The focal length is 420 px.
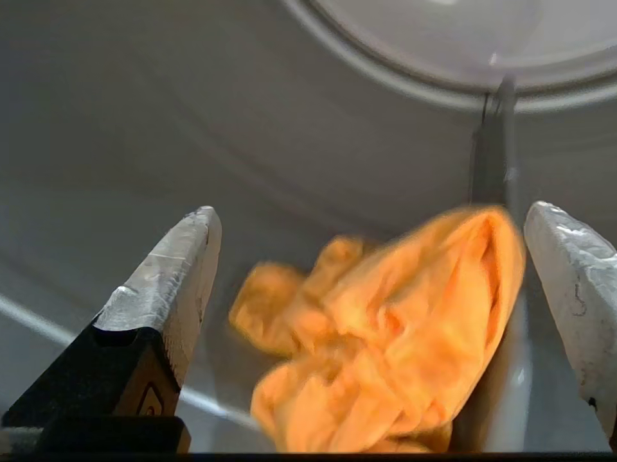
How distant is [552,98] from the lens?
0.488 metres

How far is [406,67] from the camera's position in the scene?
51.8 cm

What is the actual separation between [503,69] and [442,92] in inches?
3.42

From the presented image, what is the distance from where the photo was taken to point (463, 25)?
1.653 feet

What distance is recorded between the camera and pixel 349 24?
51.6cm

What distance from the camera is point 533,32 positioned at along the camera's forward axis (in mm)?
481

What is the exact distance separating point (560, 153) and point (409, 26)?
0.239 meters

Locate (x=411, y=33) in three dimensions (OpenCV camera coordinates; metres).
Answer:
(0.129, -0.250, 0.517)

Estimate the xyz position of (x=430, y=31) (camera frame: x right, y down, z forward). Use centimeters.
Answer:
(15.4, -25.3, 51.6)

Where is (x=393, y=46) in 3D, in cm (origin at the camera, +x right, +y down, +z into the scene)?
(10.7, -23.2, 51.6)

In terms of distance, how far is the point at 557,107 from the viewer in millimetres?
483

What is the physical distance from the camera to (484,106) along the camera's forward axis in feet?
1.629

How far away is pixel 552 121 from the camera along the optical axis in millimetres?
479

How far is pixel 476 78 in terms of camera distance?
0.518m
